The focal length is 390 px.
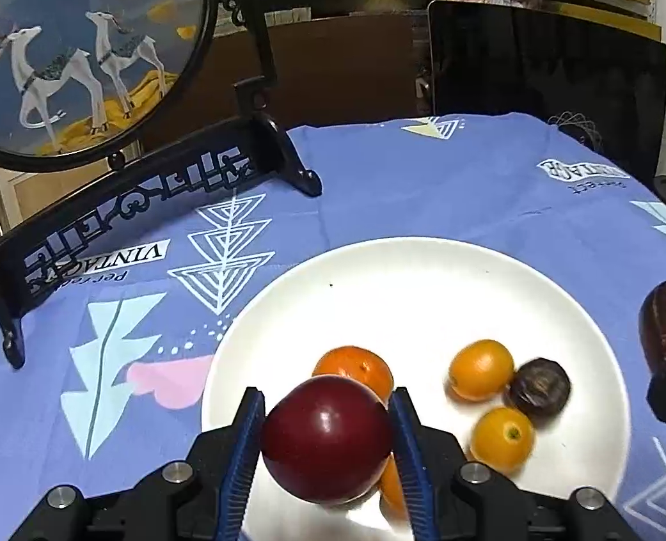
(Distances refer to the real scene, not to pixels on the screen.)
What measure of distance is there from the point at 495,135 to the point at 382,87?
639 mm

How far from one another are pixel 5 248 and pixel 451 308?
1.401 ft

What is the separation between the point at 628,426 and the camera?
0.164m

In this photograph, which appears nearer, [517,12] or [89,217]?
[89,217]

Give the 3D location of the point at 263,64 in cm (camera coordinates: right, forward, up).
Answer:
(-7.7, 40.4, 23.8)

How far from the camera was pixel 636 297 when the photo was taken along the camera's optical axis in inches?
10.66

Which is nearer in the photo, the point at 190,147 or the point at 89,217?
the point at 89,217

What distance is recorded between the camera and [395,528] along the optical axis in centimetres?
17.0

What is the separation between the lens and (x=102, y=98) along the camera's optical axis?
311 millimetres

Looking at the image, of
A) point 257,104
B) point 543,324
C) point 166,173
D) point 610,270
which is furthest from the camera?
point 257,104

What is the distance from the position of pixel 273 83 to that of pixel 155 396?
0.358 meters

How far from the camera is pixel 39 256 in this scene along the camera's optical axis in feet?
1.096

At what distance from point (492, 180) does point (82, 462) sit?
48.6 cm

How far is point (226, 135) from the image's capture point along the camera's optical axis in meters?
0.424

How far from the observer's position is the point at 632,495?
0.517 feet

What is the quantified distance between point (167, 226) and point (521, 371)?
0.396 metres

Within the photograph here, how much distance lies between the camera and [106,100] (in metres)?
0.316

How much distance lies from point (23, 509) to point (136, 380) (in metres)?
0.144

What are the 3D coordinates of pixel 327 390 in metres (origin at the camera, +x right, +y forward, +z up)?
(-0.002, 0.108, -0.034)

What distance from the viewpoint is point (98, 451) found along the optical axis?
0.220 m

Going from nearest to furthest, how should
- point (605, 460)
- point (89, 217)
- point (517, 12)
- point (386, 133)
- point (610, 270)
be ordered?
1. point (605, 460)
2. point (610, 270)
3. point (89, 217)
4. point (386, 133)
5. point (517, 12)

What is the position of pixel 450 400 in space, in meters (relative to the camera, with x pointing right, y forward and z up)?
(0.073, 0.227, -0.080)

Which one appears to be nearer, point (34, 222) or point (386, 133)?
point (34, 222)
